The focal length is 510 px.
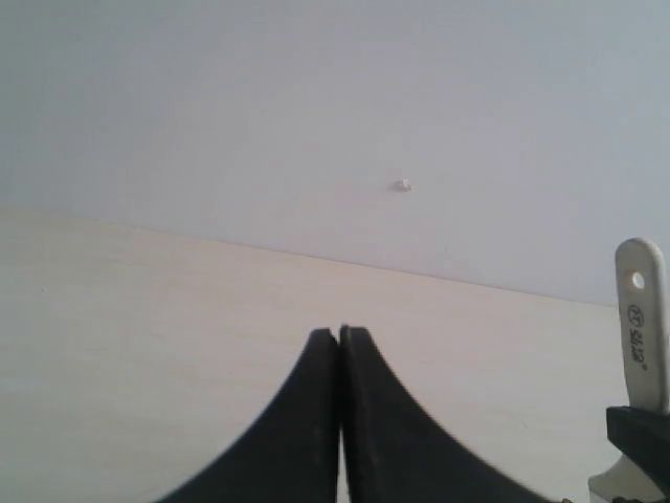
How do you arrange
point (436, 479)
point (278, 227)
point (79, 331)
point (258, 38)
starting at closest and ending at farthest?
1. point (436, 479)
2. point (79, 331)
3. point (258, 38)
4. point (278, 227)

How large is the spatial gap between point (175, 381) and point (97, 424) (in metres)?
0.07

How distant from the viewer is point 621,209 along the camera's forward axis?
742 millimetres

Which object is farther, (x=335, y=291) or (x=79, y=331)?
(x=335, y=291)

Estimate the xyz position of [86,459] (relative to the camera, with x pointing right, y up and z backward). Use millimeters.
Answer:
(-172, -161, -362)

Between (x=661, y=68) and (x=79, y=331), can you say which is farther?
(x=661, y=68)

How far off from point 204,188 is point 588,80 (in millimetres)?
523

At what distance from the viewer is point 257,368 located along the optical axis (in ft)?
1.61

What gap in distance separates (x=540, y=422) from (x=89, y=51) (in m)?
0.65

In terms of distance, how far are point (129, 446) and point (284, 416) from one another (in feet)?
1.17

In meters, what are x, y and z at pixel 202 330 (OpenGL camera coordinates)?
(-0.135, -0.105, -0.533)

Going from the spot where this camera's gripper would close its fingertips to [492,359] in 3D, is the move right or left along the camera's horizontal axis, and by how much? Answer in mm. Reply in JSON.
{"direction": "right", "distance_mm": 179}

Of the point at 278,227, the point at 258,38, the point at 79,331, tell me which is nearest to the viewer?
the point at 79,331

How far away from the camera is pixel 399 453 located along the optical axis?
69mm

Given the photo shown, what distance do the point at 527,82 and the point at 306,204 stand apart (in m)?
0.33

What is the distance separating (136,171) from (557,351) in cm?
58.8

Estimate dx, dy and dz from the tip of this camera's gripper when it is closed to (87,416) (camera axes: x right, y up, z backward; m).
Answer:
(-0.190, -0.112, -0.279)

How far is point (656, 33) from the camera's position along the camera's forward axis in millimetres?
647

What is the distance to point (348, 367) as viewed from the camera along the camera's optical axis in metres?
0.10

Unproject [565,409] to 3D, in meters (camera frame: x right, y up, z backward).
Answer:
(0.236, -0.183, -0.528)

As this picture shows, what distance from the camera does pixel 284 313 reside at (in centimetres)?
59.2

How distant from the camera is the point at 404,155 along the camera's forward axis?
27.51 inches

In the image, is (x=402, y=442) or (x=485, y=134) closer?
(x=402, y=442)

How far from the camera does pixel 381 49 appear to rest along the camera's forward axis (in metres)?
0.64

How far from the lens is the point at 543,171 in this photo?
715mm

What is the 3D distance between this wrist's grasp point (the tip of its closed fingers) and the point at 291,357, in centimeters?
41.2

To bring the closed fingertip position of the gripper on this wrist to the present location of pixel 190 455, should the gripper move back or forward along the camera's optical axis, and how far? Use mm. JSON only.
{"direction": "forward", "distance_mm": 262}
